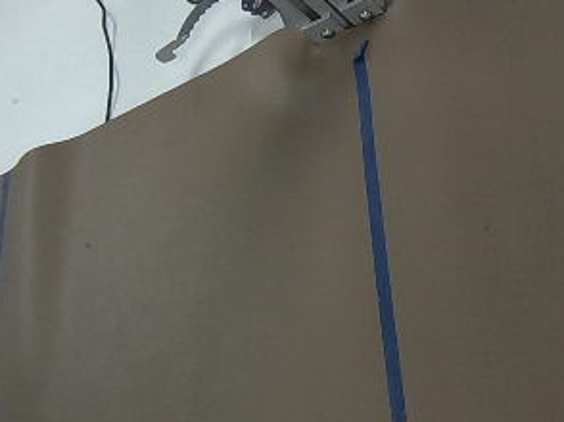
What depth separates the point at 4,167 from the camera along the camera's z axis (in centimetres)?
107.1

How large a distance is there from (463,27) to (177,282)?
279mm

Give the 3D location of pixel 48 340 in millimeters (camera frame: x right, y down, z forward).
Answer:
(-188, 105, 739)

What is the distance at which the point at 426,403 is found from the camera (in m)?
0.507

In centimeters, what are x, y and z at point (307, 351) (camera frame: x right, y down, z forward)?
(1.7, 9.0, 57.2)

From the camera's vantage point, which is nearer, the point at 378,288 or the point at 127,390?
the point at 378,288

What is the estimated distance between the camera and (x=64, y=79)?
105.8 centimetres

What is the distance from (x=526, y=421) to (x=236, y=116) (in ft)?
1.095

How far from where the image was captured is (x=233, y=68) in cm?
71.2

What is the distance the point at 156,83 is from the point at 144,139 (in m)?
0.209

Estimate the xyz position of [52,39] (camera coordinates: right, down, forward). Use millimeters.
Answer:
(-280, -211, 1105)

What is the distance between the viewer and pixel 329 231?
0.594 m

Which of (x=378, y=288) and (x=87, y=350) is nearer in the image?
(x=378, y=288)

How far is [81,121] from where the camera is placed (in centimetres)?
100.6

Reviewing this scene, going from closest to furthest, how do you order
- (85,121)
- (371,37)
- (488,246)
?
(488,246), (371,37), (85,121)

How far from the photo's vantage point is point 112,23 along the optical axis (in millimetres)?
1036

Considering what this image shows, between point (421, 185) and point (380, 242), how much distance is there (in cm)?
4.5

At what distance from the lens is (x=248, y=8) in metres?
0.846

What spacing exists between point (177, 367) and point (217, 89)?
0.733ft

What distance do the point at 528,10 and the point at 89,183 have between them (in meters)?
0.406

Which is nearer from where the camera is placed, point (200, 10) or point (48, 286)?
point (48, 286)

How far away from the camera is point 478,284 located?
51.1 centimetres

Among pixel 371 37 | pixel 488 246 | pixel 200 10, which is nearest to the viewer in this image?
pixel 488 246
